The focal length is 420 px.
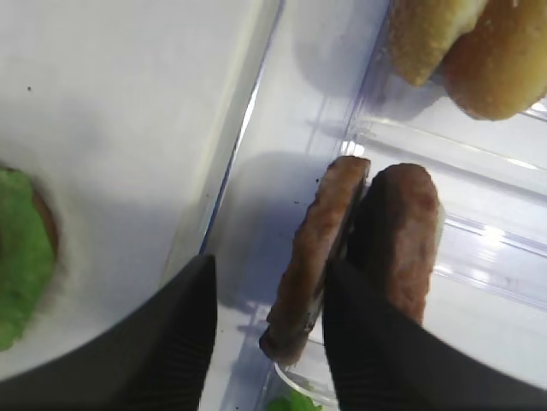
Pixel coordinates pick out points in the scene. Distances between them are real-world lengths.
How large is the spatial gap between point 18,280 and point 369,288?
199 mm

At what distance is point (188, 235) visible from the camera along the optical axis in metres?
0.238

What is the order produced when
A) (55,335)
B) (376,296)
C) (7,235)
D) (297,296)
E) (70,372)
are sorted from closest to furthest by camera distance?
(70,372) → (376,296) → (297,296) → (7,235) → (55,335)

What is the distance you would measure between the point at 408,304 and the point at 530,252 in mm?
130

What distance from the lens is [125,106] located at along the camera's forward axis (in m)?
0.235

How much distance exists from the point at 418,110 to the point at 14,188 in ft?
0.720

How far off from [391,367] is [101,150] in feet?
0.699

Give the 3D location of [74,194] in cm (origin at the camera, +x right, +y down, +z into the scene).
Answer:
(-11.4, 0.1, 23.9)

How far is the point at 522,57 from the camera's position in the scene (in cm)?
14.7

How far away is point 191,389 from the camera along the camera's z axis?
9.2 cm

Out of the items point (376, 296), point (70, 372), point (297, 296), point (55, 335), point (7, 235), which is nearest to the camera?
point (70, 372)

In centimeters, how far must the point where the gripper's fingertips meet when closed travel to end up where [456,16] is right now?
10.3

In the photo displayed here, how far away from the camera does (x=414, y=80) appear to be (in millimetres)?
171

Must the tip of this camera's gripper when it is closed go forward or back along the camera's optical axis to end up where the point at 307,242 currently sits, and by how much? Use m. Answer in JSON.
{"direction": "forward", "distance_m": 0.023}

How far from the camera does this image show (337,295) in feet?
0.343

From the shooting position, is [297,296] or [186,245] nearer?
[297,296]

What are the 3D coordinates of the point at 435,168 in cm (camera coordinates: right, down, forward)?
(8.8, -1.3, 23.1)

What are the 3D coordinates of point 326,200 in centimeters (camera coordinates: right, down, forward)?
(1.8, 0.3, 15.0)

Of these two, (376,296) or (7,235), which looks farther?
(7,235)

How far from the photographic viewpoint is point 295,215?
236 mm

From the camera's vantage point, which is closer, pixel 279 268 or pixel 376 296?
pixel 376 296

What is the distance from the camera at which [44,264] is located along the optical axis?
0.723 feet

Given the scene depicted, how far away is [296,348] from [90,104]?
0.174m

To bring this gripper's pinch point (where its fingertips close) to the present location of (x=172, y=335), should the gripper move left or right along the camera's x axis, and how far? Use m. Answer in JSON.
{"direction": "left", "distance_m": 0.018}

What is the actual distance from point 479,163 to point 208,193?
150 millimetres

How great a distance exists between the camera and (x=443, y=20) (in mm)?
140

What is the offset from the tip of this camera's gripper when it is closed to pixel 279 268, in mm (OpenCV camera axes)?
(2, 18, 115)
